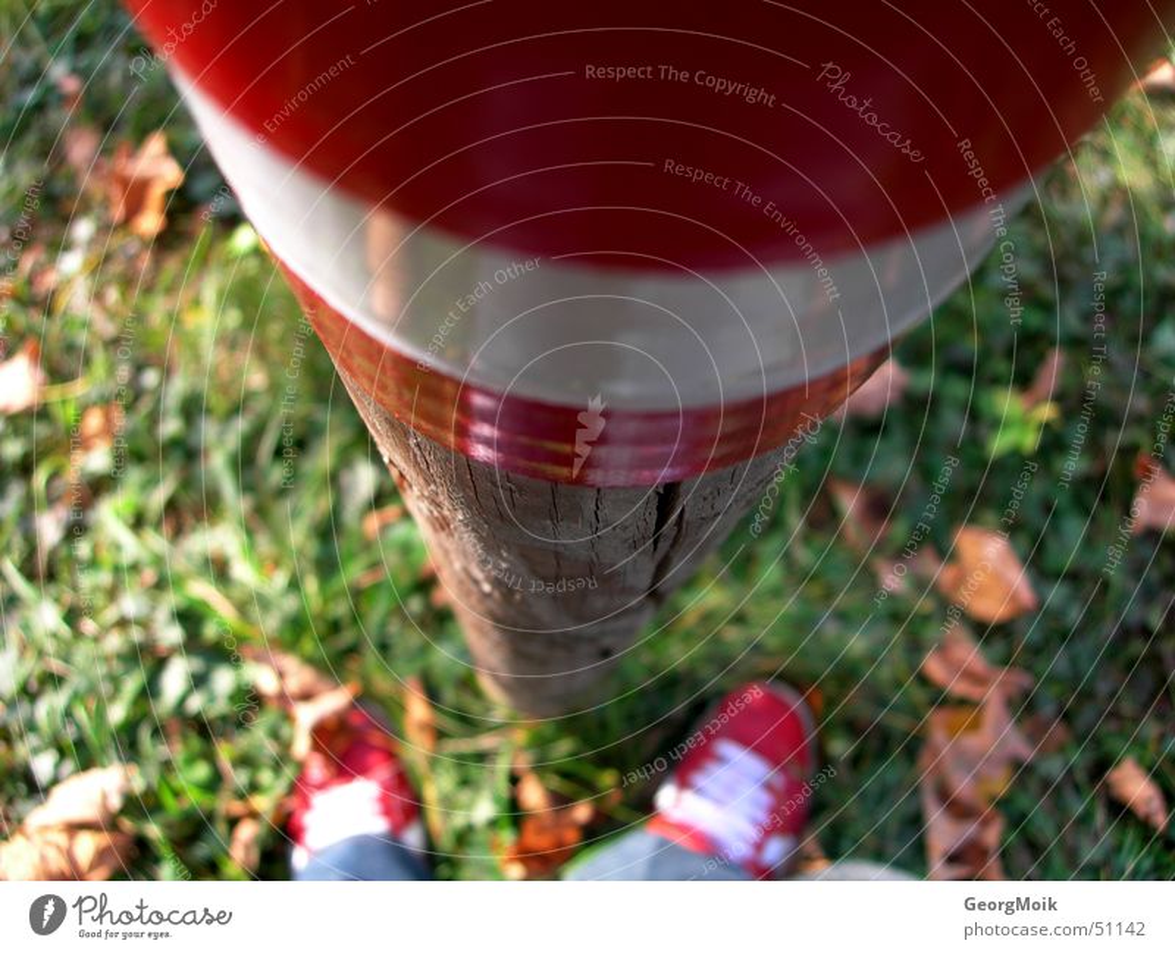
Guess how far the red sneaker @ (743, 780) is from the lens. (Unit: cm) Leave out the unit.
153
